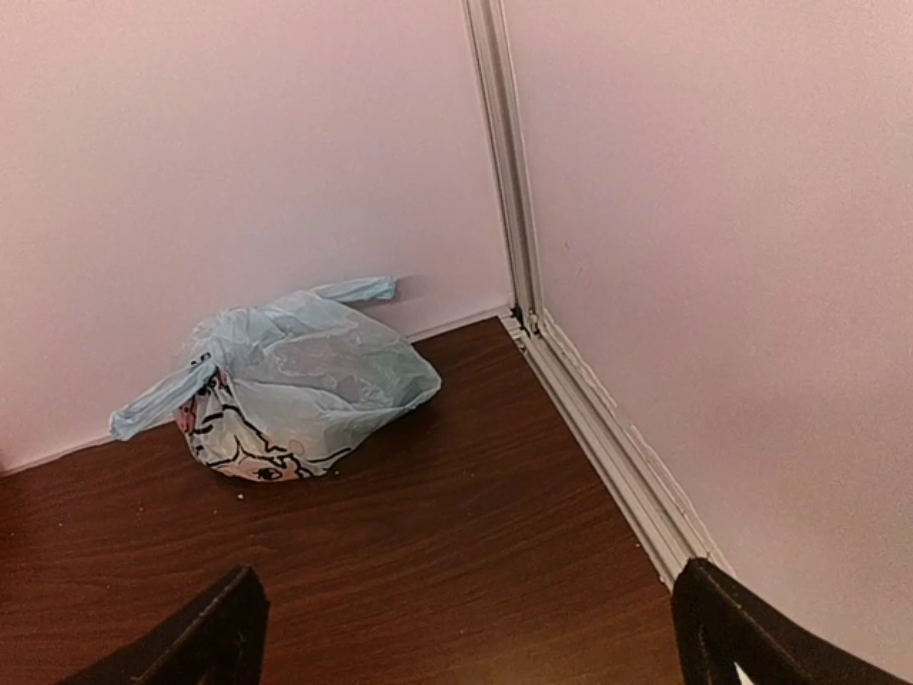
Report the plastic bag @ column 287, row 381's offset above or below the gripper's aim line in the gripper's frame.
Down by 0.113 metres
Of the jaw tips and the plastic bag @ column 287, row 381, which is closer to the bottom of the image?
The jaw tips
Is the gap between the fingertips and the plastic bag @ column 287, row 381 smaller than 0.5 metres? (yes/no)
Yes
